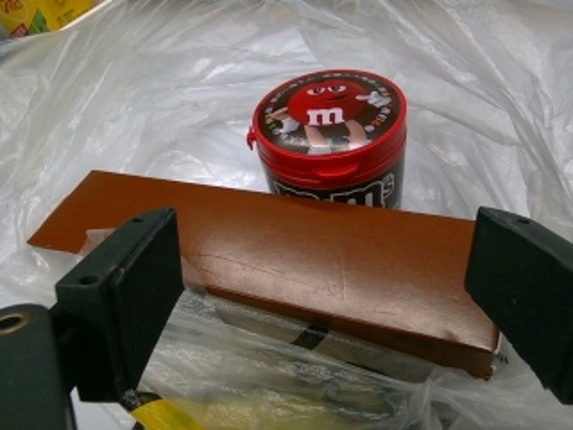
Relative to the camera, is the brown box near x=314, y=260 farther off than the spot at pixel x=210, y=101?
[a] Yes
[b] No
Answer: [b] No
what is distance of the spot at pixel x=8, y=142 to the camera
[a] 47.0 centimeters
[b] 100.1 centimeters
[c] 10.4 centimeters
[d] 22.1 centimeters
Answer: [d] 22.1 centimeters
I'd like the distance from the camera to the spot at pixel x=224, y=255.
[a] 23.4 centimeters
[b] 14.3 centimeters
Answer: [b] 14.3 centimeters
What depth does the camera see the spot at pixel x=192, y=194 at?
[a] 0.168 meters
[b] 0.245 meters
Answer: [a] 0.168 meters
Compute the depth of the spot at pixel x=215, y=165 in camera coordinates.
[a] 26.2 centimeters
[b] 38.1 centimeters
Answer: [a] 26.2 centimeters
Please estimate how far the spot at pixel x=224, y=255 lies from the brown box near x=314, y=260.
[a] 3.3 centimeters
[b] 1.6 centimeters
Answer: [a] 3.3 centimeters
